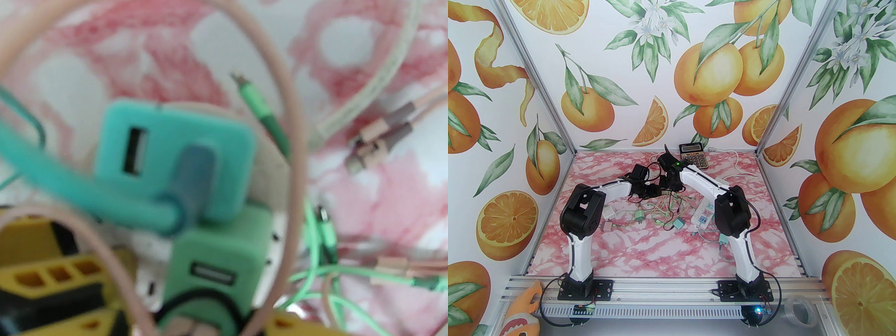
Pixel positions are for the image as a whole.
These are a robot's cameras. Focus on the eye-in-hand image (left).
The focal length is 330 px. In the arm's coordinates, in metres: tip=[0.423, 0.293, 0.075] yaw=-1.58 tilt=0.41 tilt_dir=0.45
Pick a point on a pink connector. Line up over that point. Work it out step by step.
Pink connector: pixel (186, 335)
Where the gripper would land: (194, 329)
Gap right in the picture ≈ 0.001 m
Gap up in the picture ≈ 0.009 m
Picture right, in the arm's axes = (cos(yaw), sin(yaw)) = (cos(-1.58), sin(-1.58)) = (-0.009, -1.000)
Picture up, in the arm's axes = (-sin(yaw), cos(yaw)) = (1.000, -0.009)
Move = gap right * picture right + gap up * picture up = 0.001 * (-0.009, -1.000) + 0.009 * (1.000, -0.009) = (0.009, -0.001) m
Goal = tip + move = (0.423, 0.293) + (0.009, -0.001) = (0.432, 0.292) m
Length of the move = sqrt(0.009^2 + (-0.001)^2) = 0.009 m
Lined up before the move (within 0.02 m)? 0.009 < 0.02, so yes
